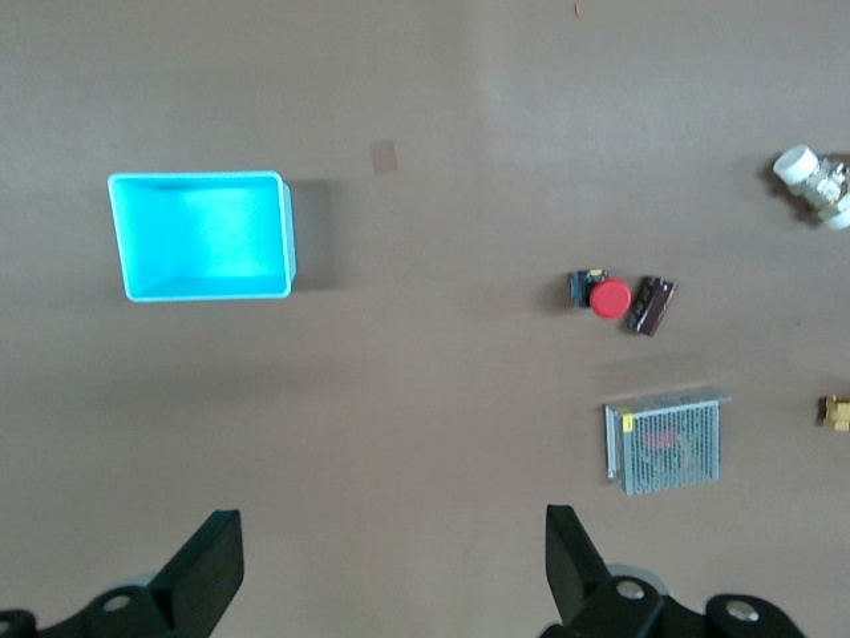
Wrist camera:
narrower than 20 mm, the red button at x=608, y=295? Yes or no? No.
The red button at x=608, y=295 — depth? 48 cm.
